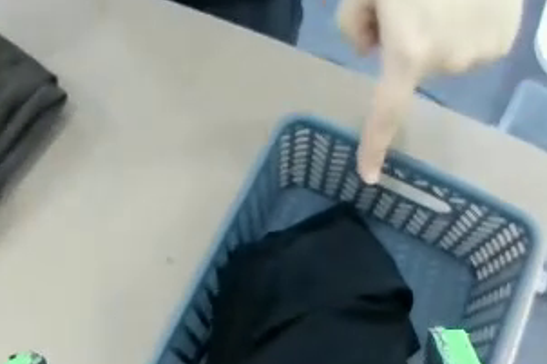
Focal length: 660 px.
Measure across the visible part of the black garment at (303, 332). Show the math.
Physical size ≈ 14.7 cm
Edges: (212, 332), (413, 332)
Size in pixels = 413 - 212 = 201 px
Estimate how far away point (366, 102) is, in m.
0.653
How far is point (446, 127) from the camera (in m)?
0.647
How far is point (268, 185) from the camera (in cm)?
54.7
